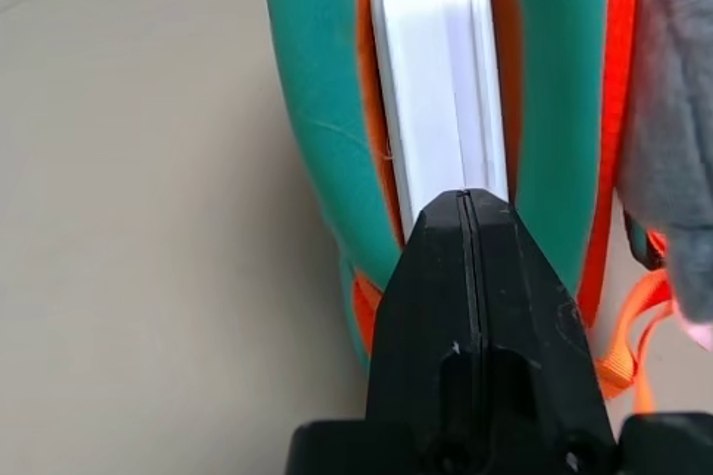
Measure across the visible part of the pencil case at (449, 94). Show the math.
Actual size ≈ 2.9 cm
Edges: (384, 102), (499, 88)
Size in pixels = sqrt((499 - 384)^2 + (102 - 88)^2) = 116 px
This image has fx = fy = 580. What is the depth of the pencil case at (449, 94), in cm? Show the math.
Depth = focal length * actual size / size in pixels = 580 * 2.9 / 116 = 14.5 cm
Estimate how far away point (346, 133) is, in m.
0.146
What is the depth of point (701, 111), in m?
0.124
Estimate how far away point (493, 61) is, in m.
0.143
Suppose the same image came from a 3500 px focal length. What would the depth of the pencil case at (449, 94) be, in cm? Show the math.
Depth = focal length * actual size / size in pixels = 3500 * 2.9 / 116 = 87.5 cm
